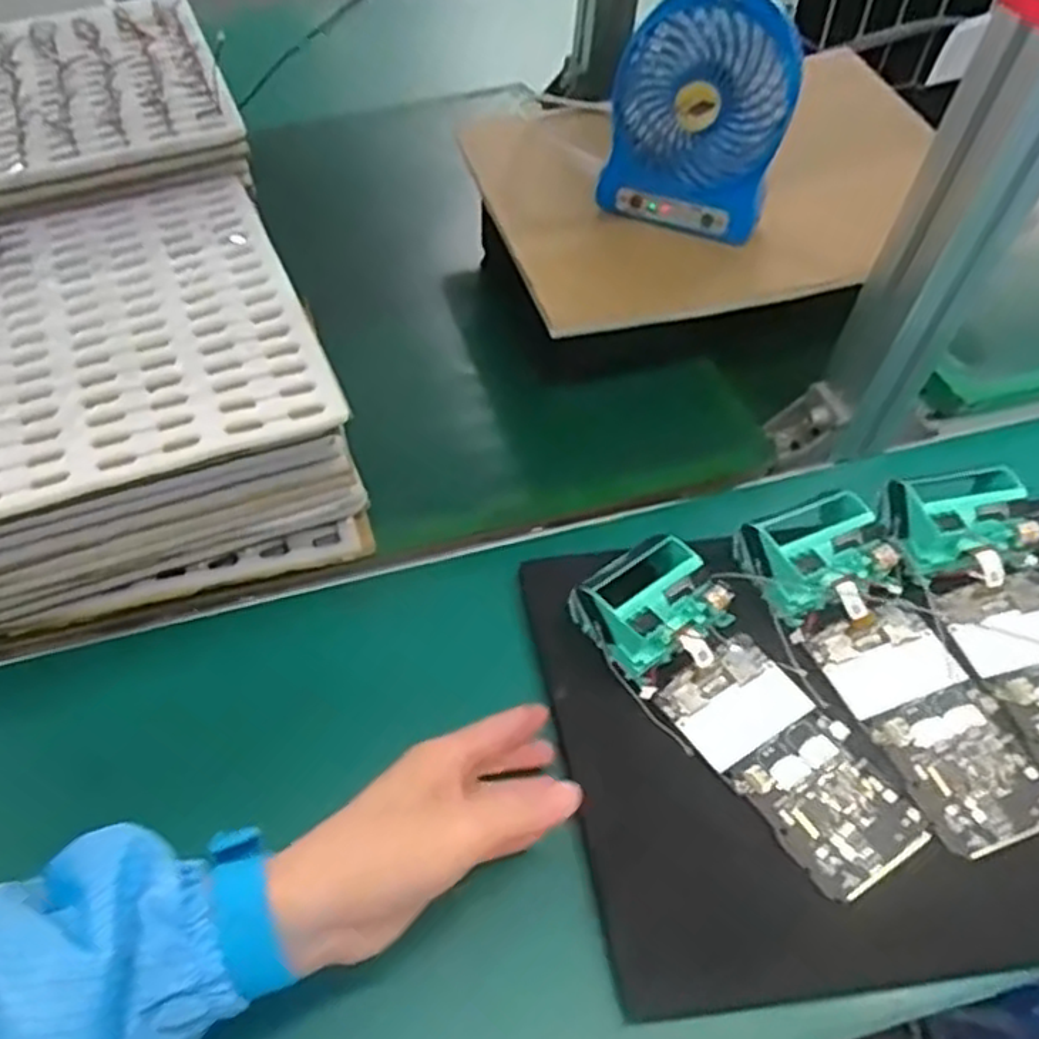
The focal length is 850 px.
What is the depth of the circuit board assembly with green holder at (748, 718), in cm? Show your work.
Edge pixels: (612, 561), (882, 880)
Physical size: about 21.8 cm
Apparent size = sqrt((882 - 612)^2 + (880 - 561)^2) = 418 px
Depth = focal length * physical size / apparent size = 850 * 21.8 / 418 = 44.3 cm
